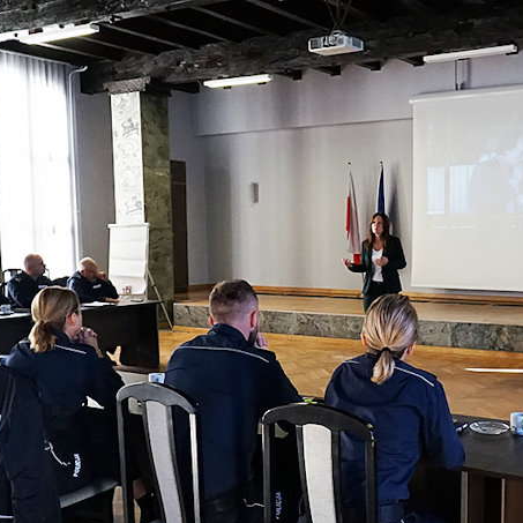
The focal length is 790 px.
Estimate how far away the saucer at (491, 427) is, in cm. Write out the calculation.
Edges: (469, 427), (509, 427)
True size ≈ 14.1 cm
Apparent size = 509 - 469 = 40 px
Distance = focal length * true size / apparent size = 790 * 14.1 / 40 = 278.5 cm
